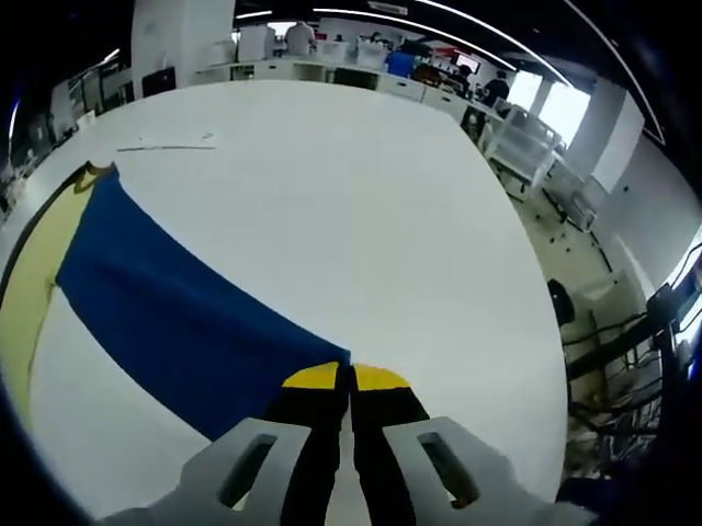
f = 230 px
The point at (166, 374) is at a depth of 3.7 inches.
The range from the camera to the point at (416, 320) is 5.9 inches.
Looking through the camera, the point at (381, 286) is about 6.4 inches away.
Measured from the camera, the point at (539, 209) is 84.4 inches away.
